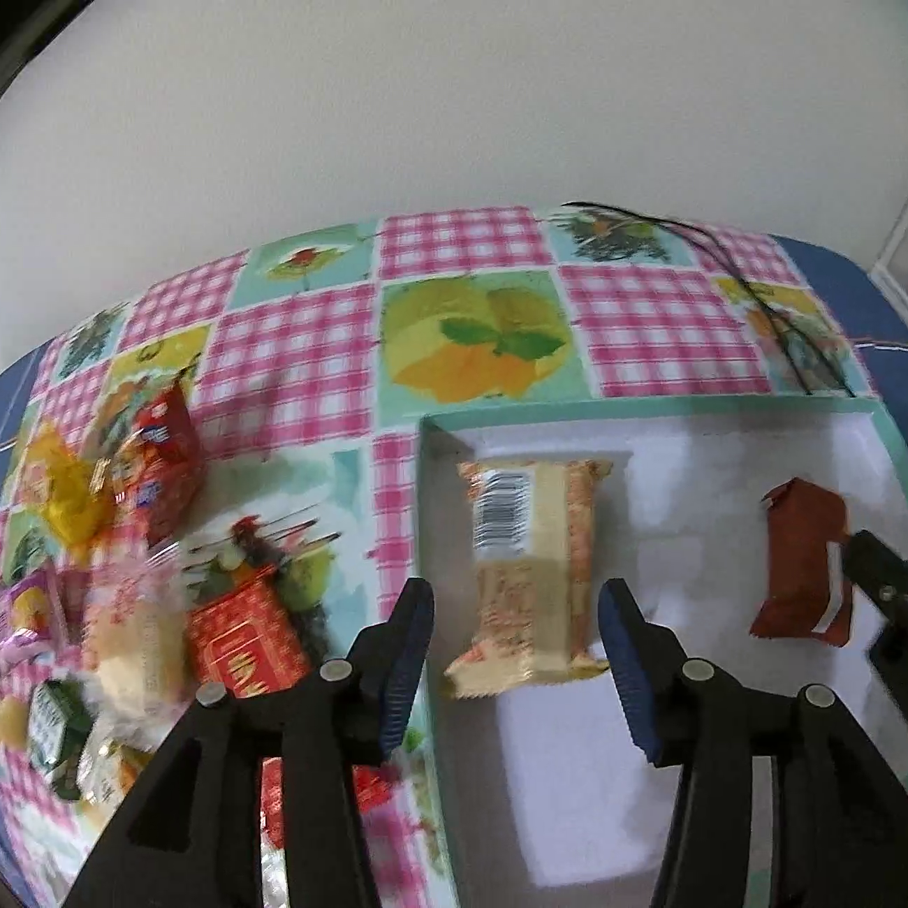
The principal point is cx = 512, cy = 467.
- position of the tan biscuit packet wrt camera, x right, y down, z forward, units cm?
= (0.7, 1.1, 15.8)
- xyz of the barcode relative to the camera, in cm, axes x right, y down, z forward.
= (-0.4, 1.8, 15.6)
